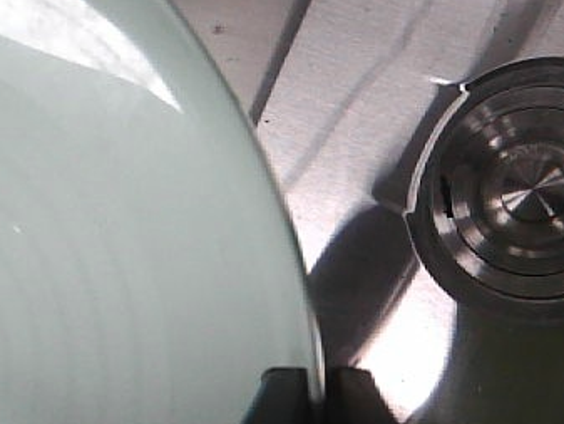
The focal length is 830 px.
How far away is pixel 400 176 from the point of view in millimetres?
441

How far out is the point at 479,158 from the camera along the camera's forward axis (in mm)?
420

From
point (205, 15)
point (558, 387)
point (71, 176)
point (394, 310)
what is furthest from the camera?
point (205, 15)

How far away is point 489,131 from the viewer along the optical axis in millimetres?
419

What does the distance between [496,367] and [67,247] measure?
0.288 metres

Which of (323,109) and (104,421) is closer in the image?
(104,421)

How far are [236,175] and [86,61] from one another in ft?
0.142

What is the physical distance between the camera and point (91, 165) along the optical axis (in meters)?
0.152

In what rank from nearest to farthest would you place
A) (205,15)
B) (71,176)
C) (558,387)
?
(71,176) → (558,387) → (205,15)

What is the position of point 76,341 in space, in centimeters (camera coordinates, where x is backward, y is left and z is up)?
(-15.7, 3.9, -2.4)

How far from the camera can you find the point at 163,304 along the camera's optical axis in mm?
150

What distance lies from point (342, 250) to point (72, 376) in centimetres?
29.3

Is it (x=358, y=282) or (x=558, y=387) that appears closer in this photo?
(x=558, y=387)

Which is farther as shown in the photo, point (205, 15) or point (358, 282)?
point (205, 15)

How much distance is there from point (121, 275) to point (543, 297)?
288 mm

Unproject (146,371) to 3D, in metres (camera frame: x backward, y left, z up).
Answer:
(-0.153, 0.025, -0.029)

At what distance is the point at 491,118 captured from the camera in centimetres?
41.8

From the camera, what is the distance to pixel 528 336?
15.44 inches

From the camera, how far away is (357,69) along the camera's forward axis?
17.83 inches

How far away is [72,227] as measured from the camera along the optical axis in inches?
6.06

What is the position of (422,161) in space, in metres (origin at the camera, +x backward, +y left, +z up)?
(-0.438, -0.075, 0.027)

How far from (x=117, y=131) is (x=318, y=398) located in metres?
0.068

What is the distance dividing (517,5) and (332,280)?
17.3 centimetres
